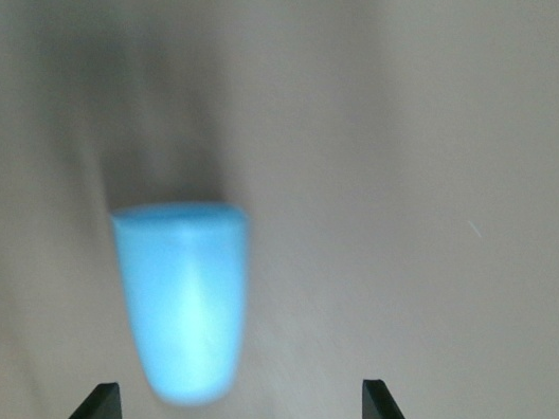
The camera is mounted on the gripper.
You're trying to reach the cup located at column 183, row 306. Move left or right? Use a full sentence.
Aligning the TCP with the cup located at column 183, row 306 requires a shift to the left.
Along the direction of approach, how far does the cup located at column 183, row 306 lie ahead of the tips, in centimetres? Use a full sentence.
The remaining forward travel before the fingers are even with the cup located at column 183, row 306 is 5.2 cm.
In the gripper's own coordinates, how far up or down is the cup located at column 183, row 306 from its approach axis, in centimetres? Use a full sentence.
In the wrist camera image, the vertical offset of the cup located at column 183, row 306 from the gripper's pointing line is 1.9 cm up.
